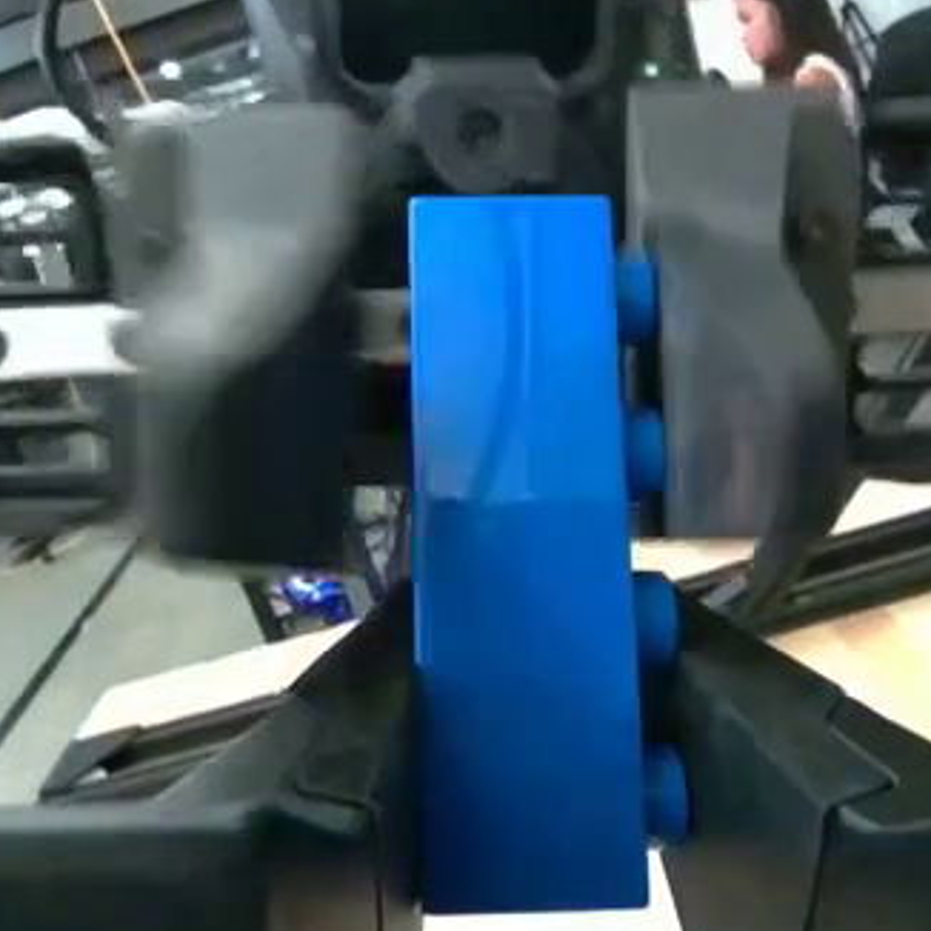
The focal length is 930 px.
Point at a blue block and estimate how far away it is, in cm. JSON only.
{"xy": [521, 546], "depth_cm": 8.4}
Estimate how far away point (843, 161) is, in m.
0.123
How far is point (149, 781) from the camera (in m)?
0.653
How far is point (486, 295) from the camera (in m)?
0.089
